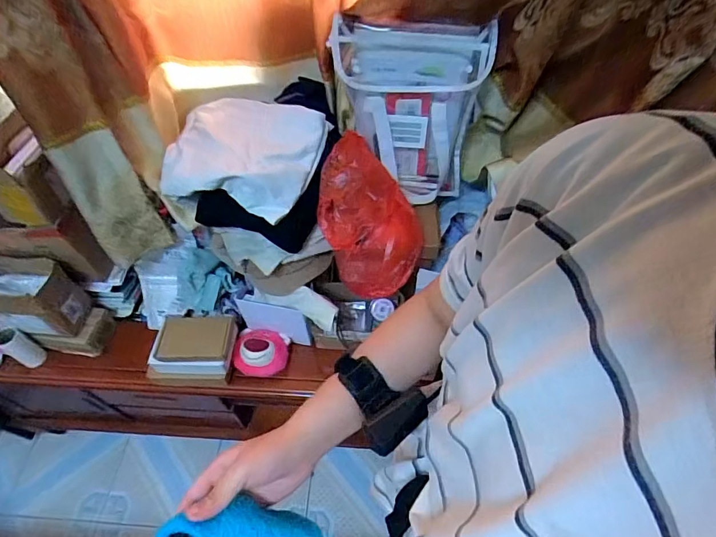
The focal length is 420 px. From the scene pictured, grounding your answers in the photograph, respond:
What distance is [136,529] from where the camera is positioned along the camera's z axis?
1236 millimetres

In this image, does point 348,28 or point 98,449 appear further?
point 98,449

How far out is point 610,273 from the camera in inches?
7.67

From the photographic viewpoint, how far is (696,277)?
16.5cm

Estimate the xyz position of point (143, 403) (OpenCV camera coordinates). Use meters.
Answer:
(-0.571, 0.359, 1.120)

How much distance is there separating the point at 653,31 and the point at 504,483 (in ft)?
2.157

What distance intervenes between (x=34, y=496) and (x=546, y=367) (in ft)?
5.561

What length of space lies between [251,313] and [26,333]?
478mm

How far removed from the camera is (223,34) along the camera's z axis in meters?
0.758

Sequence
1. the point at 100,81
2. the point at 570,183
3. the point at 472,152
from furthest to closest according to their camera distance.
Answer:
the point at 472,152 > the point at 100,81 > the point at 570,183

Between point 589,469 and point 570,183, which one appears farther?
point 570,183

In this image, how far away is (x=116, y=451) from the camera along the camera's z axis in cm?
138.6

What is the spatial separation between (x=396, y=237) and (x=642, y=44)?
46.0 cm

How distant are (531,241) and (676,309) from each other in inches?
3.34

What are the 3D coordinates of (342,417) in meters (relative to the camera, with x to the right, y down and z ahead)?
(-0.015, 0.146, 0.411)

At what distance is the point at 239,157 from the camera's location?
0.724m

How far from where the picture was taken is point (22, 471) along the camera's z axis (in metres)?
1.364

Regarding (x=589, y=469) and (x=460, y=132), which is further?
(x=460, y=132)

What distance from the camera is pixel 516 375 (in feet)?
0.796

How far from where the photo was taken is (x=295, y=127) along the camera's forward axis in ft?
2.500

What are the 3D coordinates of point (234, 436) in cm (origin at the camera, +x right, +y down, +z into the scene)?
(-36.2, 49.3, 123.5)

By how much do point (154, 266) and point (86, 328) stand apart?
0.636ft

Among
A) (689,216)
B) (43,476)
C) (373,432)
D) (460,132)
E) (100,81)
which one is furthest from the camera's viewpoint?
(43,476)
